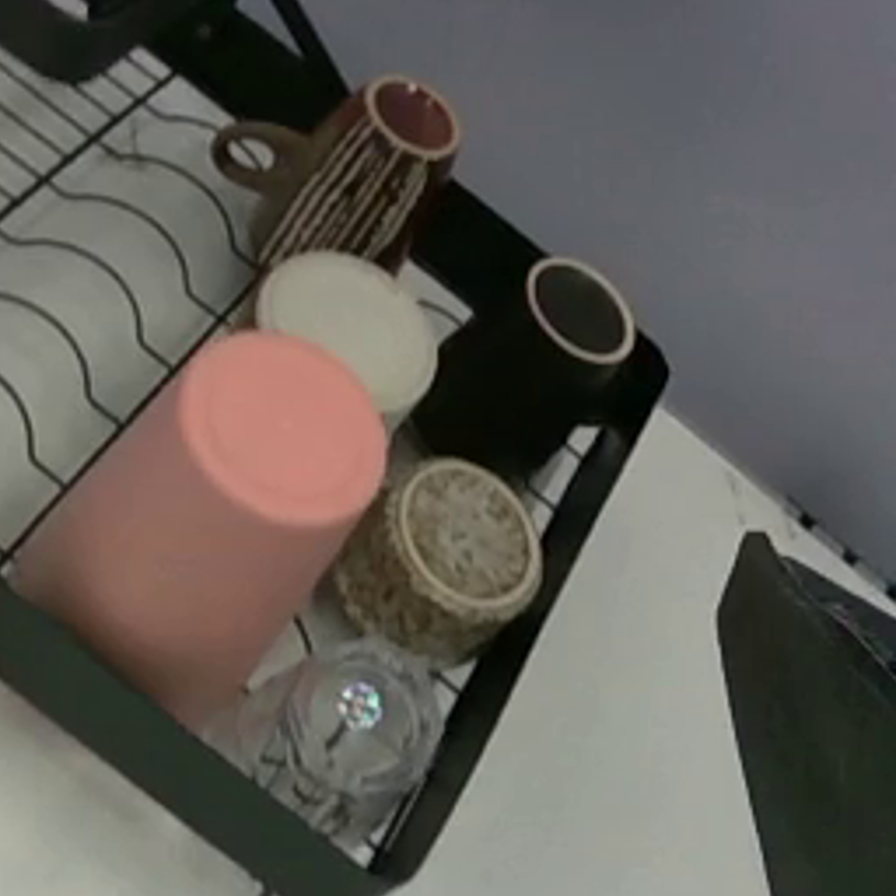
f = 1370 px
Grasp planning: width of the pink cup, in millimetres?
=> Roughly 65mm
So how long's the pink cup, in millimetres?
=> Roughly 112mm
